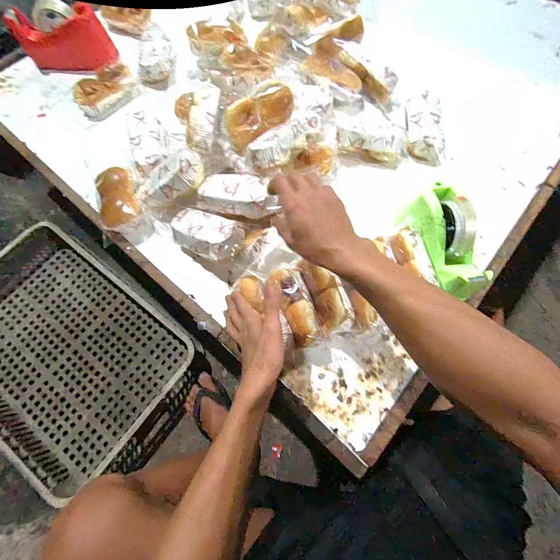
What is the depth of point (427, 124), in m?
0.537
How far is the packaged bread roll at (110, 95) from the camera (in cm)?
60.4
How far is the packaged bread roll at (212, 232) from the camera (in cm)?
46.1
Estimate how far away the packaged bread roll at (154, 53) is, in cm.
65.0
